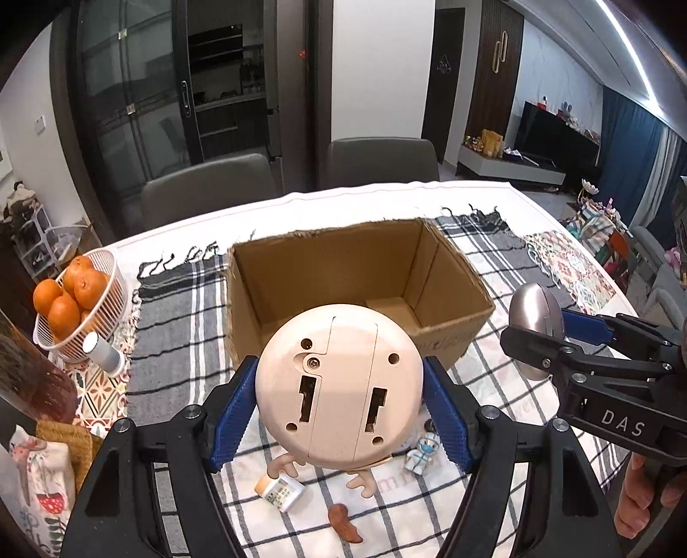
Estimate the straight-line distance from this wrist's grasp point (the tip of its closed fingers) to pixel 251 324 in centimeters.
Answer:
18.9

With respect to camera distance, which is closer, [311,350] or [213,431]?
[213,431]

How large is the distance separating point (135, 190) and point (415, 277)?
168.8 cm

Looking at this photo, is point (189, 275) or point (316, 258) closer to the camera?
point (316, 258)

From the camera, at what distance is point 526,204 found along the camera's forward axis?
695 mm

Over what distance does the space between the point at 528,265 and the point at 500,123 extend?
9.370 ft

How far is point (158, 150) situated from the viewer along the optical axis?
1.064 m

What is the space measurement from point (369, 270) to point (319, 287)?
68mm

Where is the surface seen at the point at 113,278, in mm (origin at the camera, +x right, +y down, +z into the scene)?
(-402, -24, 340)

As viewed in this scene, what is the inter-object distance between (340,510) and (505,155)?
3.150m

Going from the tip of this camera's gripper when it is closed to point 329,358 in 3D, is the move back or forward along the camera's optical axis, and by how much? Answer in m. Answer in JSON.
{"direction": "back", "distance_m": 0.036}

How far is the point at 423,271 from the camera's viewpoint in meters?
0.333

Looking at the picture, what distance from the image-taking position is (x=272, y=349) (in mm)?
97

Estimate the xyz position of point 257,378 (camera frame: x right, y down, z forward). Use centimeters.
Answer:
(-3.2, 3.4, 9.6)

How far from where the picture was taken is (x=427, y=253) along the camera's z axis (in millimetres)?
314

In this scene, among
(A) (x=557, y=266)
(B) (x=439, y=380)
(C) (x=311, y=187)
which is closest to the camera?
(B) (x=439, y=380)

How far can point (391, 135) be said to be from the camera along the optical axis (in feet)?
4.466

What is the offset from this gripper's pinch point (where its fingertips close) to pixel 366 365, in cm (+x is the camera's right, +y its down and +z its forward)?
(1.0, -0.8, -3.6)

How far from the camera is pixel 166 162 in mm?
1134

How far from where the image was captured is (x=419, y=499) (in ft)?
0.718

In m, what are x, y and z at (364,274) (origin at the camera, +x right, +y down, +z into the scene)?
(0.032, -0.024, 0.344)

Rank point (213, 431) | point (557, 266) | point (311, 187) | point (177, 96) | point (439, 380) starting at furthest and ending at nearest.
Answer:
1. point (311, 187)
2. point (177, 96)
3. point (557, 266)
4. point (439, 380)
5. point (213, 431)

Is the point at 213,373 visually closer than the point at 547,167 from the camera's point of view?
Yes

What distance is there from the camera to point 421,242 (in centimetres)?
31.9

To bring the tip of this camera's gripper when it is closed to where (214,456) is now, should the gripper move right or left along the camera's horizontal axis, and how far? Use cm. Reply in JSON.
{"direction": "left", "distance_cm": 3.7}

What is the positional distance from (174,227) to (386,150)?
0.621m

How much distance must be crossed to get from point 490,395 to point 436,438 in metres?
0.115
